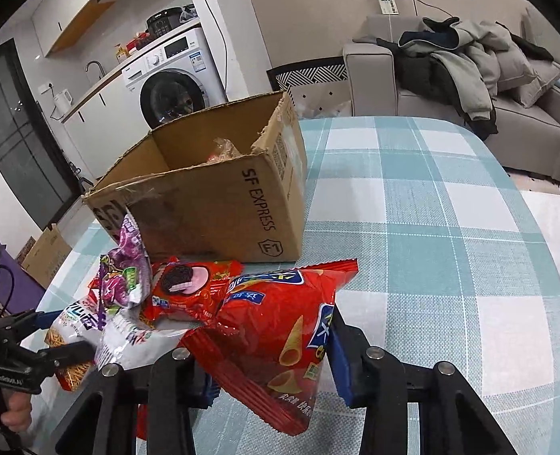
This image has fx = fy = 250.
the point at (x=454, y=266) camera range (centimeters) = 18.1
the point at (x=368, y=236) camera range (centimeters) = 23.2
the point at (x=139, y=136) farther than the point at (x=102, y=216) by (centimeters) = 162.7
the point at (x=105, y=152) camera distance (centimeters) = 206.0
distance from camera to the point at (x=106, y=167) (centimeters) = 222.3
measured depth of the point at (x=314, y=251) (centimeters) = 23.7
